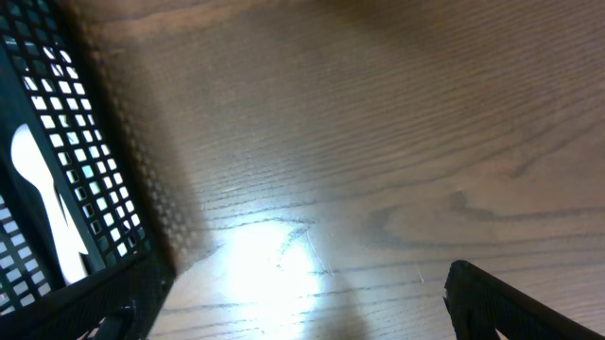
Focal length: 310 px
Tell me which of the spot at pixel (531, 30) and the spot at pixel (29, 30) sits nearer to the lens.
the spot at pixel (29, 30)
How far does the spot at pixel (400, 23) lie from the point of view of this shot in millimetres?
236 mm
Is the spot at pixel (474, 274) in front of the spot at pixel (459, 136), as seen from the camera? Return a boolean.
true
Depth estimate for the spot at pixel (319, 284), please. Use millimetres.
284 mm
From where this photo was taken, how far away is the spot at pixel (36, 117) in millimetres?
178 mm
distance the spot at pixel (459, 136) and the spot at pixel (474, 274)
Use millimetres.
198 mm
